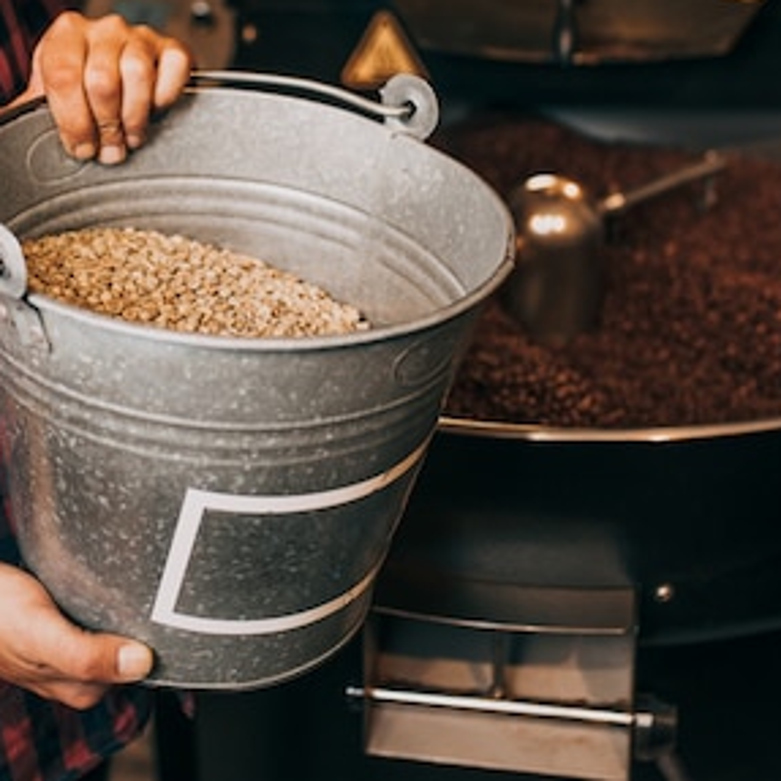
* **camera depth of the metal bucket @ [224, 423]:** 1.26 metres
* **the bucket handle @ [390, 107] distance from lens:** 1.42 metres
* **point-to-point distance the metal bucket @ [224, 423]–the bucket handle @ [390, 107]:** 0.24 metres
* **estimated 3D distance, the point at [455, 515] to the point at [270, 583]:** 0.39 metres
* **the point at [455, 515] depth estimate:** 1.71 metres
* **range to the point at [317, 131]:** 1.46 metres
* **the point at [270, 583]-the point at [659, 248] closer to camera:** the point at [270, 583]
